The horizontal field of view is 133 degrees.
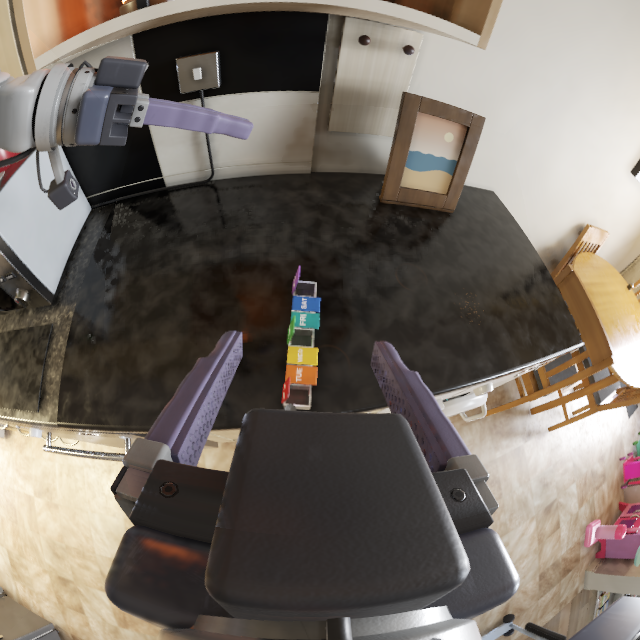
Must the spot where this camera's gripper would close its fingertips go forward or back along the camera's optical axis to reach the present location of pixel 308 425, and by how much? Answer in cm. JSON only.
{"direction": "back", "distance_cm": 12.3}

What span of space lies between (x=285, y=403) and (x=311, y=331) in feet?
0.39

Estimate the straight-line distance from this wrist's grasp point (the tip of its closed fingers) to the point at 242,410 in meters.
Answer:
0.27

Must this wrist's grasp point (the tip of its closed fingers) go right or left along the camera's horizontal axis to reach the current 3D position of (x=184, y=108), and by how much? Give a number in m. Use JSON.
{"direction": "left", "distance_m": 0.098}

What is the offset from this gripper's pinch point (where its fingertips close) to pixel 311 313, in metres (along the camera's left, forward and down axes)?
(0.006, 0.271, -0.028)

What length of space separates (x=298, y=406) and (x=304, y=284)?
21.0 centimetres

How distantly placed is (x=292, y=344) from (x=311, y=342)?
31mm

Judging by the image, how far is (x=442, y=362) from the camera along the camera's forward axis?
45.1 centimetres

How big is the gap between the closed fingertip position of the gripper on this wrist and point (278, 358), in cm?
26.8

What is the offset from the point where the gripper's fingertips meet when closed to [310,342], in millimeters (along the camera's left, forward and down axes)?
(8, 275, 18)

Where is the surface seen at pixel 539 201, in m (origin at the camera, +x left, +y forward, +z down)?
(-0.943, 0.838, -0.509)

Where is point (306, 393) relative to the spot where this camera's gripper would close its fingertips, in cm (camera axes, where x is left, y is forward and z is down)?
(1.3, 23.5, 9.2)

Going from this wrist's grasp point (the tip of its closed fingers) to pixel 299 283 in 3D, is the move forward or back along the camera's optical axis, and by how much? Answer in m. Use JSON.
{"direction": "forward", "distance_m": 0.305}

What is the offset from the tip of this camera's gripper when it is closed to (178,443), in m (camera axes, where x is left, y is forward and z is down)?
(0.037, -0.095, 0.021)

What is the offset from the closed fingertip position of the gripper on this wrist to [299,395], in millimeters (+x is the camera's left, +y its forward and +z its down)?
(23, 232, 95)

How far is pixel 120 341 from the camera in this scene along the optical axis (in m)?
0.40

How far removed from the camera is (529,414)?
1.34 m

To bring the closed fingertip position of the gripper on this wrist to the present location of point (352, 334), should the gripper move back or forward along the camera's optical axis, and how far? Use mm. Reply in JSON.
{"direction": "forward", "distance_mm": 292}

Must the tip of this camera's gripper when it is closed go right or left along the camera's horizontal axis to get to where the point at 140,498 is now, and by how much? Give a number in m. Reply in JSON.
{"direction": "left", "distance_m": 0.032}

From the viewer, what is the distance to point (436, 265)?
56.0cm
